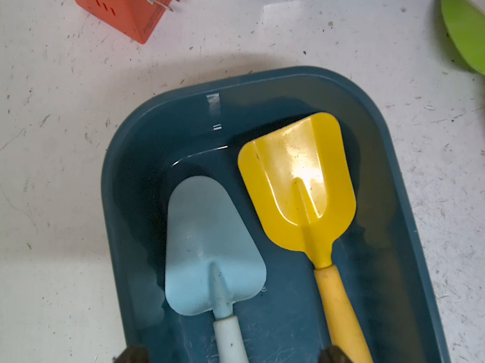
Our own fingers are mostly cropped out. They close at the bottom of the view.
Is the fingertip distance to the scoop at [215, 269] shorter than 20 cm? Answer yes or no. Yes
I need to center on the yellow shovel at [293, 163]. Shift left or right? Should be right.
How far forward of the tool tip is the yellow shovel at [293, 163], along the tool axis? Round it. 11 cm forward.
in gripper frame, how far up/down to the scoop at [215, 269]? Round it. The TCP, moving up or down in gripper coordinates to center on the scoop at [215, 269], needs to go 3 cm down.
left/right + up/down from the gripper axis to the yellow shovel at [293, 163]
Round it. The gripper should go 4 cm right and 3 cm up.
